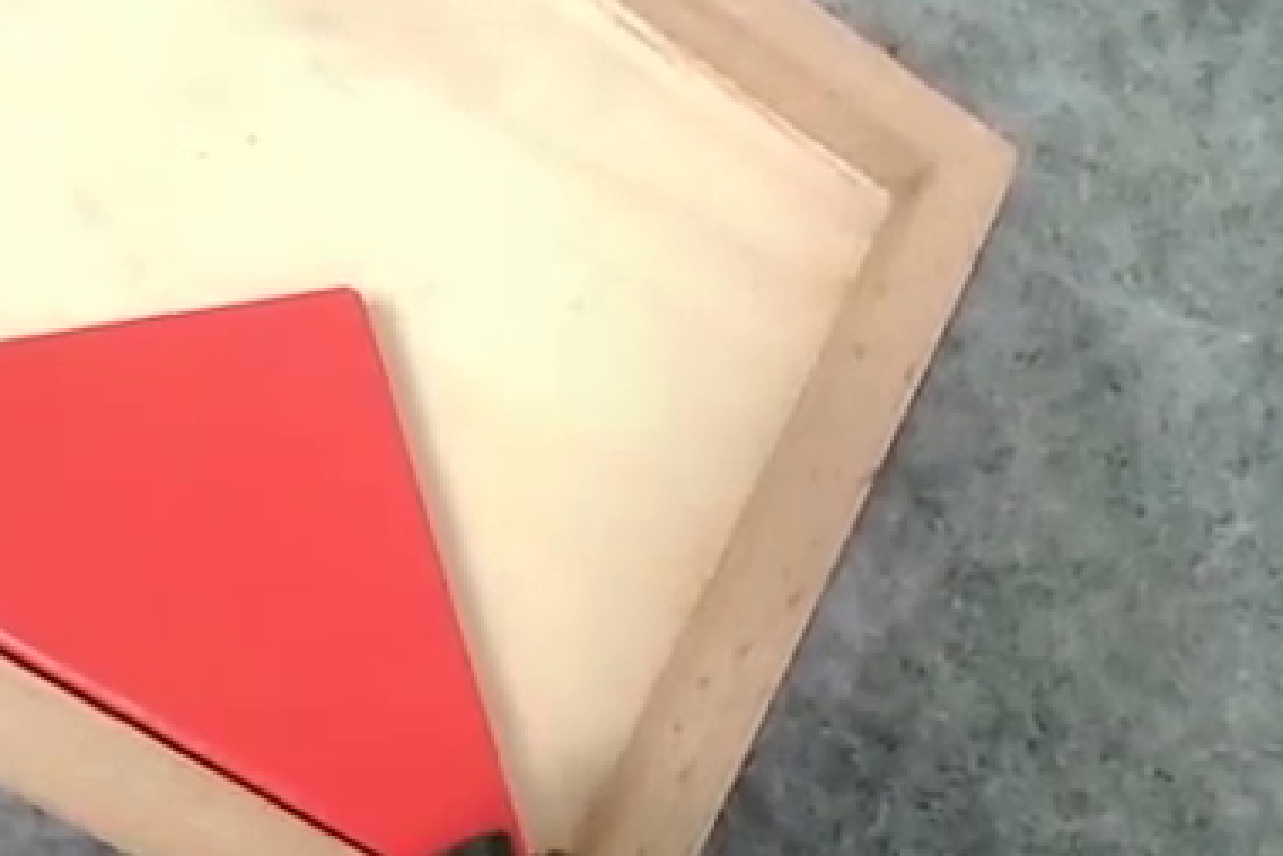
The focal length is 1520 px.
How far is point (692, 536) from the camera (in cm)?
17.2
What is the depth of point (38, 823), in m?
0.145
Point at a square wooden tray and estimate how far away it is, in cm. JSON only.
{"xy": [8, 86], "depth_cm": 15.7}
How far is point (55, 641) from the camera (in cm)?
14.3
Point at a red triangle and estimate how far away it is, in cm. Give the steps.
Position in the image: (167, 509)
Edge pixels: (33, 664), (228, 308)
Apparent size = sqrt((228 - 33)**2 + (664 - 308)**2) = 406 px
True size ~ 4.0 cm
Distance from the camera = focal length * true size / apparent size = 1520 * 4.0 / 406 = 15.0 cm
